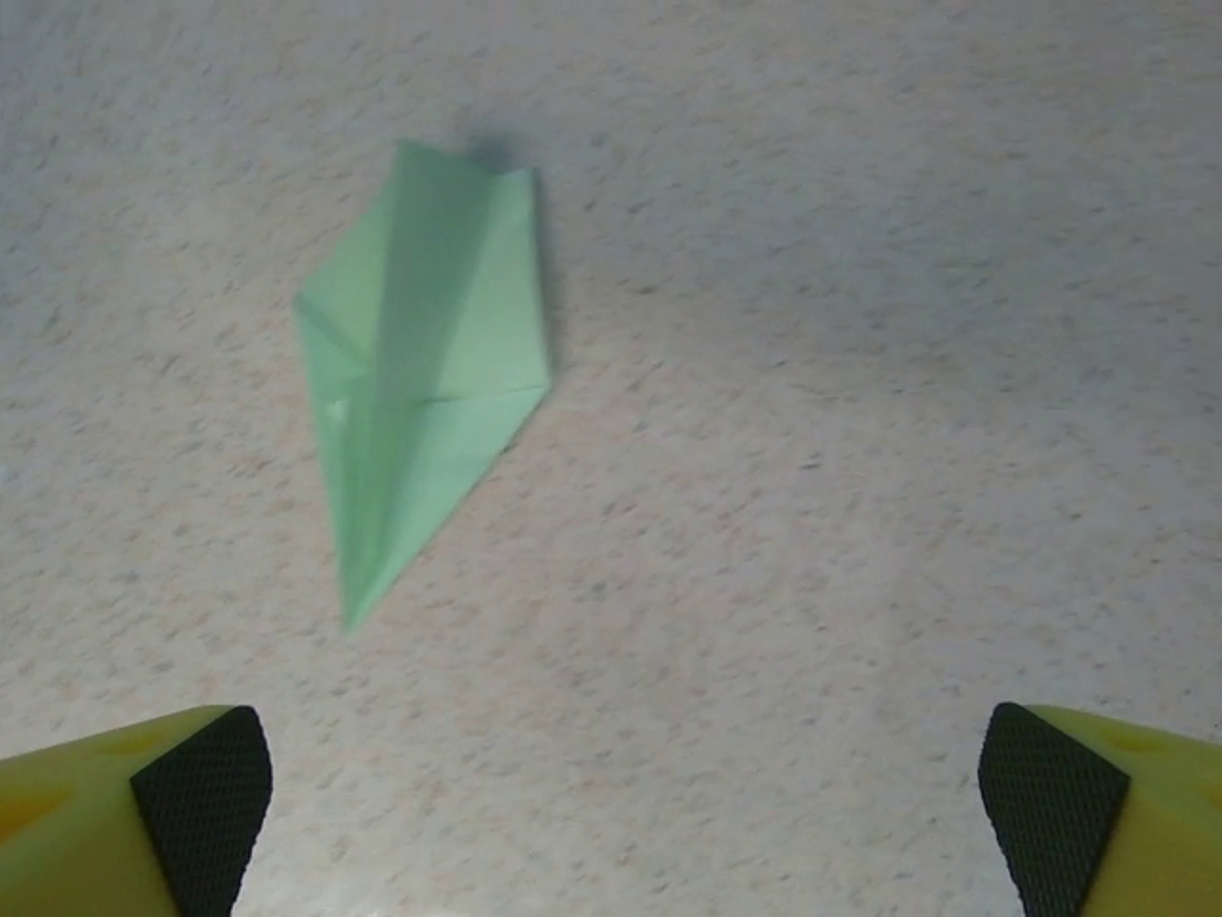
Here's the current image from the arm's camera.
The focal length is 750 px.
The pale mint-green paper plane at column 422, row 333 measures 4.0 inches across.
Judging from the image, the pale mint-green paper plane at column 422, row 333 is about 6.7 inches long.
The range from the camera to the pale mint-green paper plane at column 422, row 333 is 12.6 inches.
